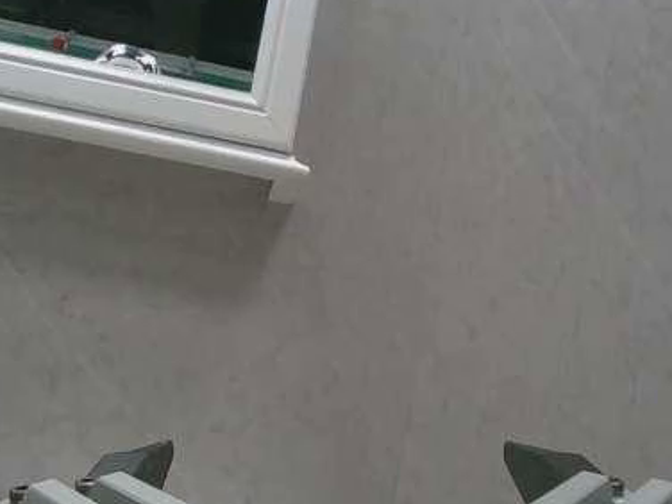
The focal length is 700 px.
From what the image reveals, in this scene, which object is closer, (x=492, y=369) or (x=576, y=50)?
(x=492, y=369)

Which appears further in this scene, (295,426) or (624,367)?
(624,367)

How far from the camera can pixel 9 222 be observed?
2.371 feet

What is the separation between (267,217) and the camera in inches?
30.29

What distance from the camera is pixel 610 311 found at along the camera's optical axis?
0.818m

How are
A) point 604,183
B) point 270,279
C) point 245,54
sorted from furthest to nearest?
point 604,183 > point 270,279 > point 245,54

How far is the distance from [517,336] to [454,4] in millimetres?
395

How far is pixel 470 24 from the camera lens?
0.843 meters

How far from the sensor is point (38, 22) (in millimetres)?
664

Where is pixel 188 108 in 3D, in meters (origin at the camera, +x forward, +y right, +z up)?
(0.655, -0.138, 0.133)

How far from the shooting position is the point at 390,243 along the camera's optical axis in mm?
788

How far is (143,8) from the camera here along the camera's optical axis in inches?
26.93

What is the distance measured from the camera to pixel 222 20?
2.277 ft

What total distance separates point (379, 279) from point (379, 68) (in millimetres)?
243

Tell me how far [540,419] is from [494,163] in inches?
11.66

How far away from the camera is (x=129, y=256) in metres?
0.738

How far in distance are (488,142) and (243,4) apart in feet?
1.041

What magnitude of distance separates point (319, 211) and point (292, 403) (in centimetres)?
21.2

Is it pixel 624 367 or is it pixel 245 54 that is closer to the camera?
pixel 245 54

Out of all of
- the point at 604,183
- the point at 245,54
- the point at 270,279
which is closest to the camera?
the point at 245,54

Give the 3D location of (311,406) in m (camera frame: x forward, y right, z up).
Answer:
(0.747, -0.027, -0.168)

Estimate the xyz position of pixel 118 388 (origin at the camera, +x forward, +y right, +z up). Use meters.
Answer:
(0.716, -0.228, -0.144)

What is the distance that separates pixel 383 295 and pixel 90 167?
13.66 inches
